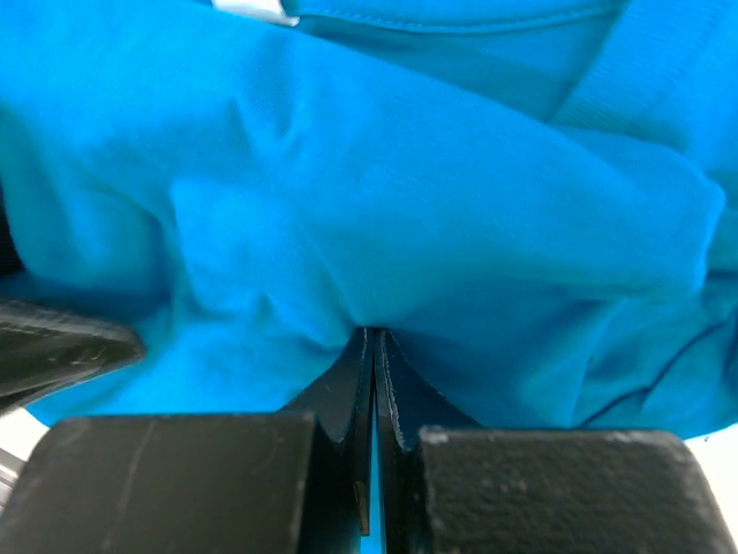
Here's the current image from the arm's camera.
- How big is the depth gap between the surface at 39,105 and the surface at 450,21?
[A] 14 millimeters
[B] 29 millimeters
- B
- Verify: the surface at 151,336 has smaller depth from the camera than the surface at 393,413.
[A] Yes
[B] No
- B
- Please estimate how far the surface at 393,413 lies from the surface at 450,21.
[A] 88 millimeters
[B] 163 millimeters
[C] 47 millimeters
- A
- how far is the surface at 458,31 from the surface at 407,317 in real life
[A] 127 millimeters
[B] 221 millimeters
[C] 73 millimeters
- C
